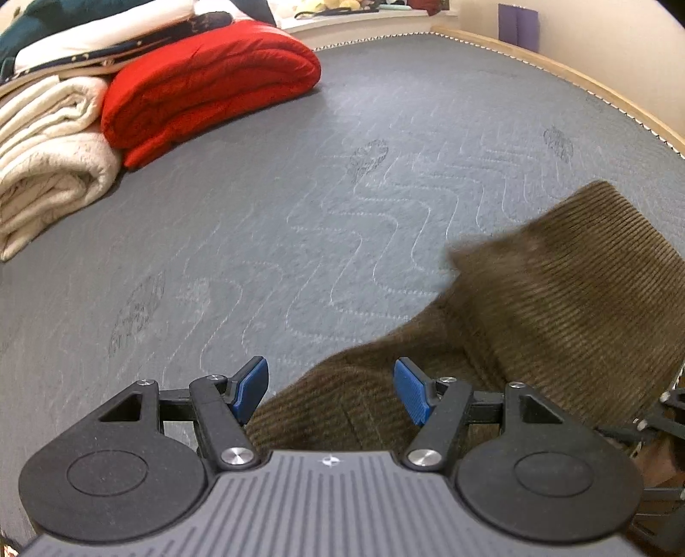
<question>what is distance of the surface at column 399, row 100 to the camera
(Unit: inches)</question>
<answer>26.7 in</answer>
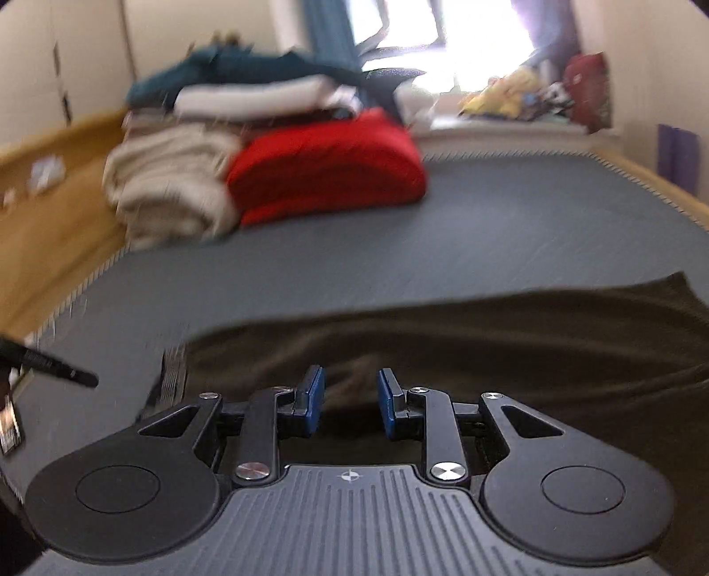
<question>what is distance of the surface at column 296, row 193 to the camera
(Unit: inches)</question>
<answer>38.4 in</answer>
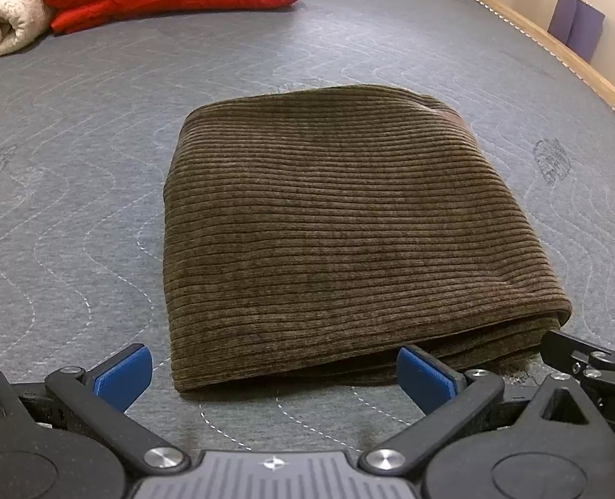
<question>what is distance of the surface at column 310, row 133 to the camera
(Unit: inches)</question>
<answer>12.6 in</answer>
